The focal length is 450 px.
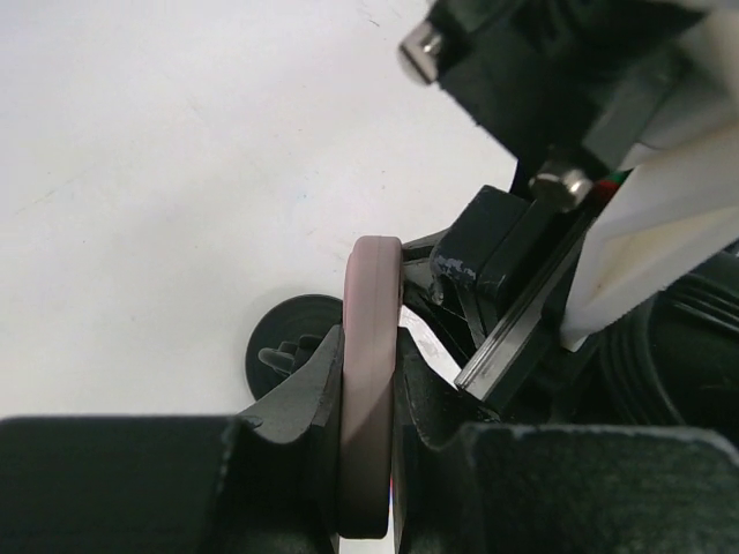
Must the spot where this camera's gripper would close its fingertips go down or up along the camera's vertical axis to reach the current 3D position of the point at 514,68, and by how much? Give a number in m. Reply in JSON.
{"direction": "up", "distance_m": 0.056}

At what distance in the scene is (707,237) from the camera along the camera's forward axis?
73 millimetres

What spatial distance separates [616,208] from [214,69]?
0.384 meters

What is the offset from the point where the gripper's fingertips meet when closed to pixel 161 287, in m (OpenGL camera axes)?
(-0.155, 0.015, -0.185)

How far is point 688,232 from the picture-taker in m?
0.075

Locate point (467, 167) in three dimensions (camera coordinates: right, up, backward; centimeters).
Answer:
(8.1, 10.0, -38.7)

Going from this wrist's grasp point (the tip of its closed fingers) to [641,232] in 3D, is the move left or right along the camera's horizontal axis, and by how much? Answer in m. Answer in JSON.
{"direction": "right", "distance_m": 0.053}

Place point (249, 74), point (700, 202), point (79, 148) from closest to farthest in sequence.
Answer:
point (700, 202), point (79, 148), point (249, 74)

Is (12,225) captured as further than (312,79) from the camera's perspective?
No

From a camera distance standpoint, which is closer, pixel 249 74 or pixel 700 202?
pixel 700 202

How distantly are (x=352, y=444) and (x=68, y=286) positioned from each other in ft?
1.031

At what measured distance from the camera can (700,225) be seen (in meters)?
0.074

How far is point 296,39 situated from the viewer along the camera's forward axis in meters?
0.401

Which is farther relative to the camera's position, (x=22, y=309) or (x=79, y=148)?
(x=79, y=148)

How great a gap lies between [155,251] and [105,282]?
0.136 feet

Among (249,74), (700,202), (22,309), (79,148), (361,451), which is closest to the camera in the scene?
(700,202)

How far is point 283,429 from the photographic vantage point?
0.228 feet

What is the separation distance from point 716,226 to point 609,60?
0.032 m

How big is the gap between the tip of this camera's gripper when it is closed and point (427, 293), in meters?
0.034

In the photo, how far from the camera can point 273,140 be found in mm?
375

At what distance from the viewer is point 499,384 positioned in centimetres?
11.0

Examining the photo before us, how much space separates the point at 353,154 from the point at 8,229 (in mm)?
268

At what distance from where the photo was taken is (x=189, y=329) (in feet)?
1.082

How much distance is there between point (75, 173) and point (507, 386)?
0.371 meters

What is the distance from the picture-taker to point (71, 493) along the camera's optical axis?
1.23 inches

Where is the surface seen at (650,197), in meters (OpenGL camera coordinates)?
(0.052, 0.016, -0.083)

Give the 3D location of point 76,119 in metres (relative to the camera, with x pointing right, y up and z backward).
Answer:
(-0.236, 0.132, -0.358)
